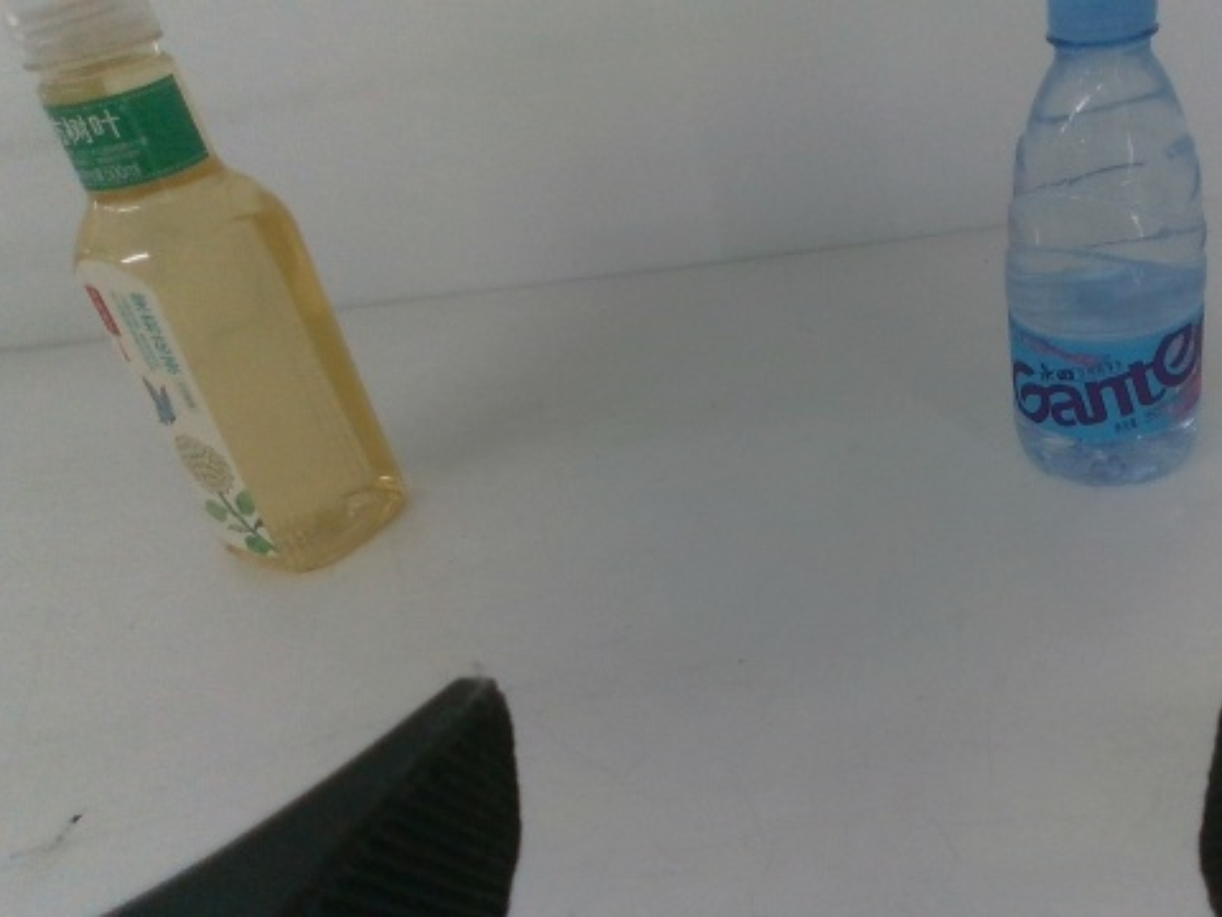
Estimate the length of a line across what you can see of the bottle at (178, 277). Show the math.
Actual size ≈ 6.9 cm
Endpoints: (100, 316), (292, 221)
Size in pixels = √((292 − 100)² + (316 − 221)²) = 214 px
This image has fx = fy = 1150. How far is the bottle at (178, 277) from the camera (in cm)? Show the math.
Distance from the camera = focal length × actual size / size in pixels = 1150 × 6.9 / 214 = 37.1 cm
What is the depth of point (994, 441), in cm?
44.1
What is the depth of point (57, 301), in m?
0.656
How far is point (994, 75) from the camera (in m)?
0.571
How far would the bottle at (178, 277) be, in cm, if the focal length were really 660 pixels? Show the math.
Distance from the camera = focal length × actual size / size in pixels = 660 × 6.9 / 214 = 21.3 cm
